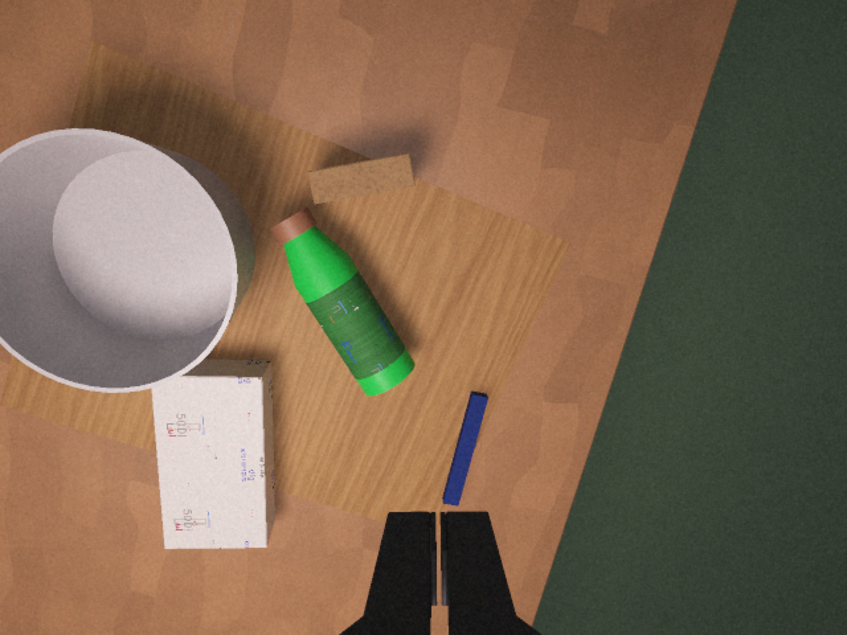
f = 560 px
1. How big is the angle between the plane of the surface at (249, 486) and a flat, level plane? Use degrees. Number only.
0
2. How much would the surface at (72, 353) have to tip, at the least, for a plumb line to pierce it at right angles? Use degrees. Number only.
85
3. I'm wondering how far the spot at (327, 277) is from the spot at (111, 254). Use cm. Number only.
16
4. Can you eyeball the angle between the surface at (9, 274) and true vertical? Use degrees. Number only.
5
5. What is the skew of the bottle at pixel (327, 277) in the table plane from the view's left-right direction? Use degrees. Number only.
60
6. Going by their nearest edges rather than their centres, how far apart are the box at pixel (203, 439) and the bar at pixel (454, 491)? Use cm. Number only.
14
